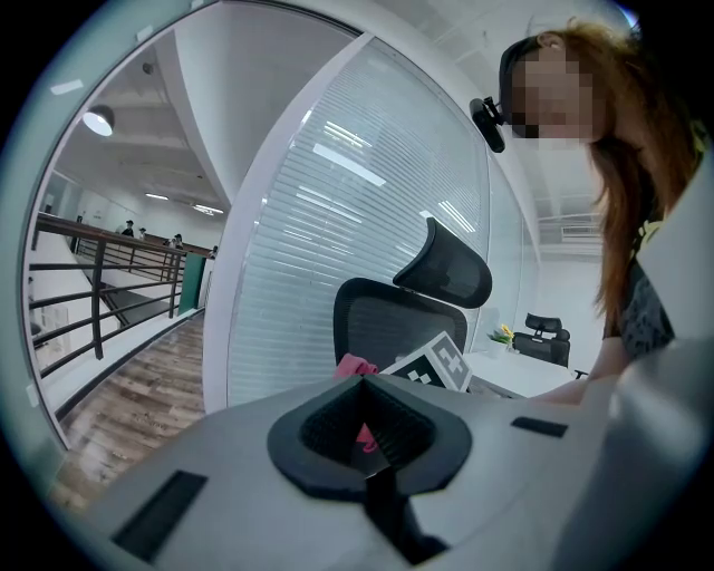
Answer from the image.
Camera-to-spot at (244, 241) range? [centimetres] 29.3cm.
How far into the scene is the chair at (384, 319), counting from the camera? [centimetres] 38.5cm.
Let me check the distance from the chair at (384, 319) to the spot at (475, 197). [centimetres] 94.4cm.
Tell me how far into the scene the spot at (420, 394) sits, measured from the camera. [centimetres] 7.8cm.
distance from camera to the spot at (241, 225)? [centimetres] 28.5cm.
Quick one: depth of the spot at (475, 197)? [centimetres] 78.7cm.
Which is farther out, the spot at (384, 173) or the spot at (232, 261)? The spot at (384, 173).
